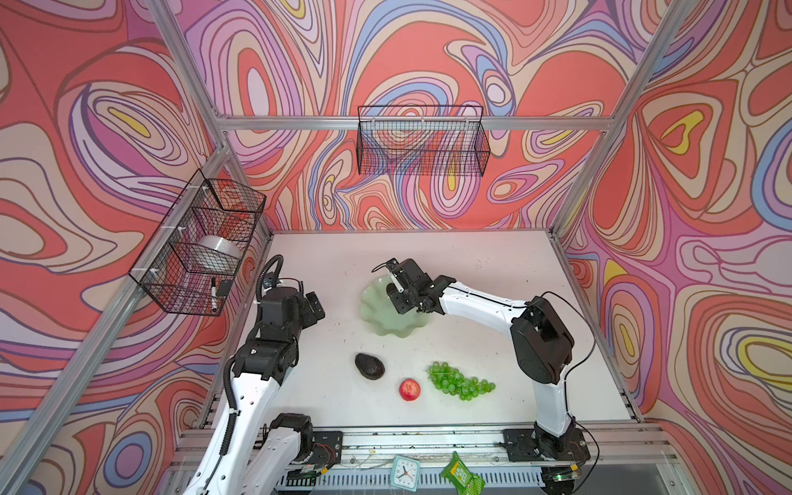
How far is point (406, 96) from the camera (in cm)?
89.6
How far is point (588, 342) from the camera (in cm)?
94.2
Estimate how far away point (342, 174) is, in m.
1.087
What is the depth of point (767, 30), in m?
0.557
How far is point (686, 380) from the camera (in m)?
0.703
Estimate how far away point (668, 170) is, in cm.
75.4
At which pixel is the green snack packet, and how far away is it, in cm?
(456, 468), 70.8 cm
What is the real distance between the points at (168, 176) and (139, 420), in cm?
55.4
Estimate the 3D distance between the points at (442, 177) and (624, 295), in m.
0.683
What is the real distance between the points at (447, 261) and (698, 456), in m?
0.801
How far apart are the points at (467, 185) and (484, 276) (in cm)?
34.7
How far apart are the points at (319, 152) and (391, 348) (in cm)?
68.0
